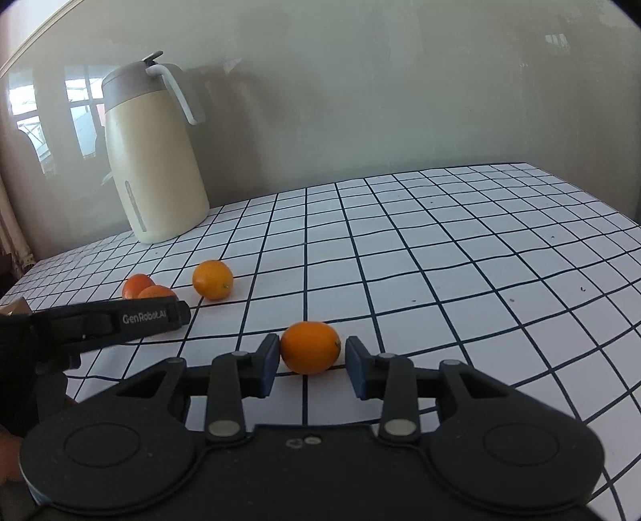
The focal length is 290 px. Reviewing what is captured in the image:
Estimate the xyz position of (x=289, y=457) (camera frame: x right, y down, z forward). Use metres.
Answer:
(-0.005, 0.035, 0.049)

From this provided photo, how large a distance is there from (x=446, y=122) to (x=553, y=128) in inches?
10.65

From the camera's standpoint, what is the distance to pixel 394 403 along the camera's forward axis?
6.6cm

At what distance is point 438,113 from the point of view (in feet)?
1.417

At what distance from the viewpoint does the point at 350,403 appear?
0.479ft

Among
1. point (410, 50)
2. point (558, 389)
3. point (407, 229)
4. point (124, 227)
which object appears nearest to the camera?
point (558, 389)

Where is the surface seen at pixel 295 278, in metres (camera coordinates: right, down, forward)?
(-0.015, 0.006, 0.258)

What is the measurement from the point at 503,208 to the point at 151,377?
0.369m

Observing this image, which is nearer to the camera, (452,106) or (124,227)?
(452,106)

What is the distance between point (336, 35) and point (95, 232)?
0.621m

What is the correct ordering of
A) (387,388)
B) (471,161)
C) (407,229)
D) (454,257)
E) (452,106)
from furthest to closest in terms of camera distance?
1. (471,161)
2. (452,106)
3. (407,229)
4. (454,257)
5. (387,388)

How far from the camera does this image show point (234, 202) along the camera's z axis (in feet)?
1.690

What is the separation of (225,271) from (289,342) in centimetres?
12.3

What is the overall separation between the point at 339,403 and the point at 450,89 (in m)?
0.514

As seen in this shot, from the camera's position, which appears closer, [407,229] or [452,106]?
[407,229]

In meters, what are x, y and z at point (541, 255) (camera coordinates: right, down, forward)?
(0.202, -0.014, 0.210)

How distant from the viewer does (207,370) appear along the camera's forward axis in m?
0.090

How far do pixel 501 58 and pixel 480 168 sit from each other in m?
0.236

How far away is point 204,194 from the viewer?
0.435 metres

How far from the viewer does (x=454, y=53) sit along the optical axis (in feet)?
1.223

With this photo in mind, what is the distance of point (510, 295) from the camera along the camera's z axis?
0.183m

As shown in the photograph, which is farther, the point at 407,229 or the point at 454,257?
the point at 407,229

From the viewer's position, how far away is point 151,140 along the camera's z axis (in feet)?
1.102
